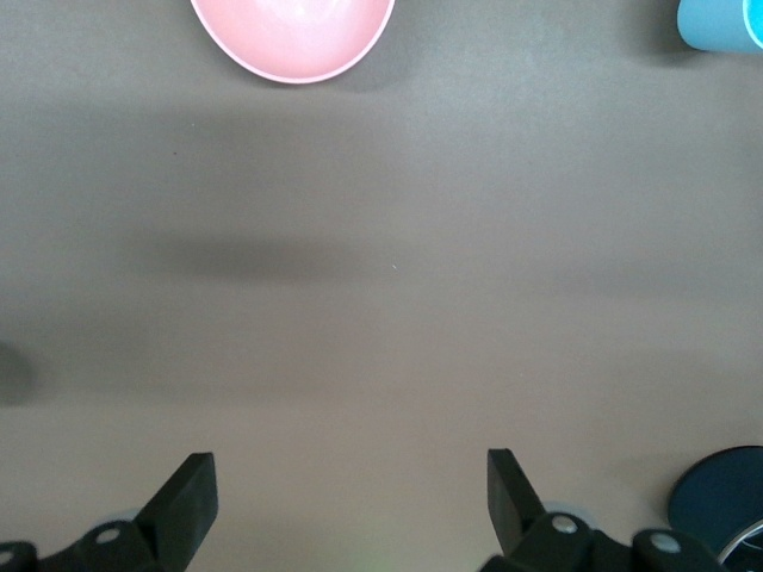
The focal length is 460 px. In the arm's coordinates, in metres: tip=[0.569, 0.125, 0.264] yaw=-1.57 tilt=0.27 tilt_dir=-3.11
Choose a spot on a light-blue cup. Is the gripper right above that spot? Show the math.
Light-blue cup: pixel (711, 24)
Going straight down, the gripper lands at: (365, 243)
Gap right in the image ≈ 0.243 m
Gap up in the image ≈ 0.165 m
Image right, in the arm's axes = (cos(yaw), sin(yaw)) = (cos(-1.57), sin(-1.57)) = (0.001, -1.000)
Image up, in the arm's axes = (-sin(yaw), cos(yaw)) = (1.000, 0.001)
Move = gap right × image right + gap up × image up = 0.243 × (0.001, -1.000) + 0.165 × (1.000, 0.001) = (0.165, -0.243) m
Target = tip + move = (0.569, 0.125) + (0.165, -0.243) = (0.734, -0.118) m
Length of the move = √(0.165² + (-0.243)²) = 0.294 m
Lined up (within 0.02 m)? 0.294 ≥ 0.02, so no
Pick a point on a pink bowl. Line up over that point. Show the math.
Pink bowl: pixel (284, 41)
Going straight down, the gripper lands at: (365, 243)
Gap right in the image ≈ -0.055 m
Gap up in the image ≈ 0.158 m
Image right, in the arm's axes = (cos(yaw), sin(yaw)) = (cos(-1.57), sin(-1.57)) = (0.001, -1.000)
Image up, in the arm's axes = (-sin(yaw), cos(yaw)) = (1.000, 0.001)
Move = gap right × image right + gap up × image up = -0.055 × (0.001, -1.000) + 0.158 × (1.000, 0.001) = (0.158, 0.055) m
Target = tip + move = (0.569, 0.125) + (0.158, 0.055) = (0.727, 0.180) m
Length of the move = √(0.158² + 0.055²) = 0.167 m
Lined up already (within 0.02 m)? 0.167 ≥ 0.02, so no
